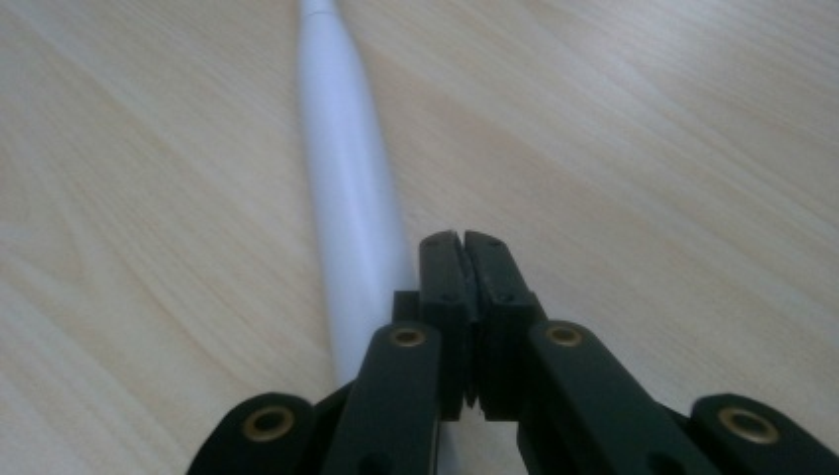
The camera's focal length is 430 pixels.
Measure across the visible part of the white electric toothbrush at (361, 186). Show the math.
Physical size ~ 2.6 cm
Opposite edges: (311, 193), (391, 182)
Size in the image = sqrt((391 - 311)**2 + (193 - 182)**2) = 81 px
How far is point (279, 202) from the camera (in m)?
0.14
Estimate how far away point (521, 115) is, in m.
0.16
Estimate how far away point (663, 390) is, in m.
0.12
